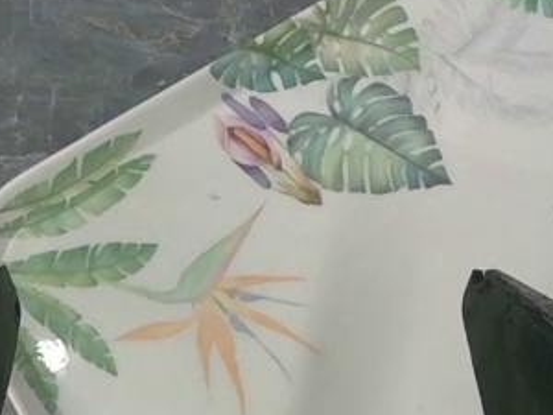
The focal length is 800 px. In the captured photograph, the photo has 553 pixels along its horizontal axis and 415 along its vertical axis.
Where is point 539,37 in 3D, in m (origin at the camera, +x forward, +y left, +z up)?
(0.362, -0.118, 0.076)

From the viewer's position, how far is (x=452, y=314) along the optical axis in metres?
0.32

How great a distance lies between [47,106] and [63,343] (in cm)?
10.6

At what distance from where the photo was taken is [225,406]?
12.12 inches

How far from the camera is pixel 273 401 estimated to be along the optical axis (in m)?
0.31

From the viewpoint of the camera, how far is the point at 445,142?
1.126 feet

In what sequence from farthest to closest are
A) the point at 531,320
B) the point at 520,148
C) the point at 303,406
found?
1. the point at 520,148
2. the point at 303,406
3. the point at 531,320

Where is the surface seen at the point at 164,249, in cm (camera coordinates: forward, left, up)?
(32.6, 4.6, -1.7)

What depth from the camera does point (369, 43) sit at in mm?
357

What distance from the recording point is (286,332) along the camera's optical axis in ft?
1.04

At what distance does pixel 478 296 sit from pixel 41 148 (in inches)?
9.60

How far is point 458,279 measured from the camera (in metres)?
0.33

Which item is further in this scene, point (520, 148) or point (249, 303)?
point (520, 148)

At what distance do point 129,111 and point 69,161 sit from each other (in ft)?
0.11

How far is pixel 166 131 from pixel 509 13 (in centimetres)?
16.4

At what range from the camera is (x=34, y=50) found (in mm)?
356

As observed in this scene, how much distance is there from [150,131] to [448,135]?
12.8cm

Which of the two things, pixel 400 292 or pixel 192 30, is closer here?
pixel 400 292

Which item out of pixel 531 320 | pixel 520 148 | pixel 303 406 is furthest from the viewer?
pixel 520 148

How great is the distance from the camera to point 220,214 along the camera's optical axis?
1.085ft

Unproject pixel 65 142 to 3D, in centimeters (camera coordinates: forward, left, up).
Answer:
(34.3, 9.2, 2.8)

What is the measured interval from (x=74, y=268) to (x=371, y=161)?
0.13m

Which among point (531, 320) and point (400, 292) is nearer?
point (531, 320)
